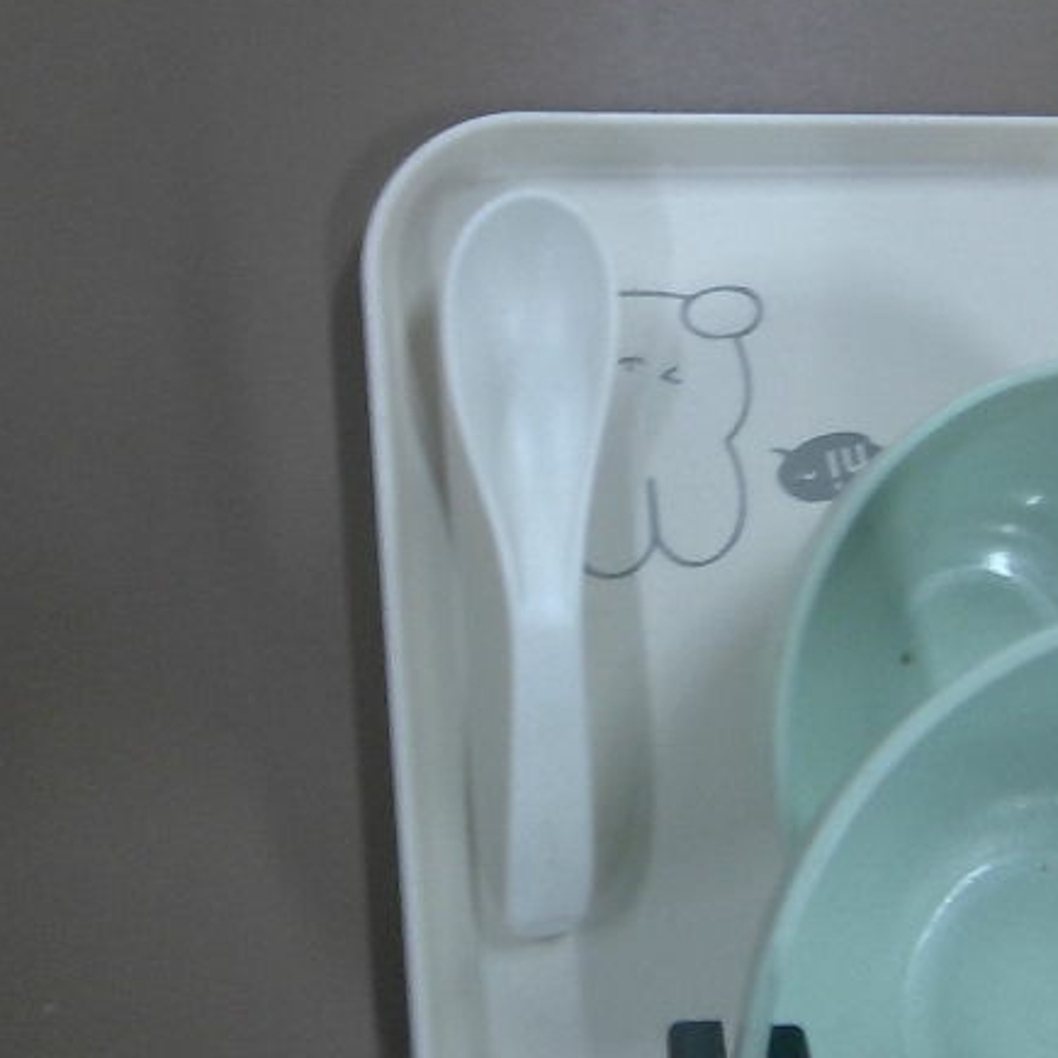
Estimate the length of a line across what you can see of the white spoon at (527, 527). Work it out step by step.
True size ≈ 14.6 cm
Edges: (527, 193), (527, 935)
Size in pixels = 935 - 193 = 742 px
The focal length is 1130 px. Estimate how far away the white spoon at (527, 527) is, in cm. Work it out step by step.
Distance = focal length × true size / size in pixels = 1130 × 14.6 / 742 = 22.2 cm
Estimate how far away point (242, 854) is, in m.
0.219
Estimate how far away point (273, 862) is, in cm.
22.1
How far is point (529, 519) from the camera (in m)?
0.226
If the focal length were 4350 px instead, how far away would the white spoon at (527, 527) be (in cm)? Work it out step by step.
Distance = focal length × true size / size in pixels = 4350 × 14.6 / 742 = 85.6 cm
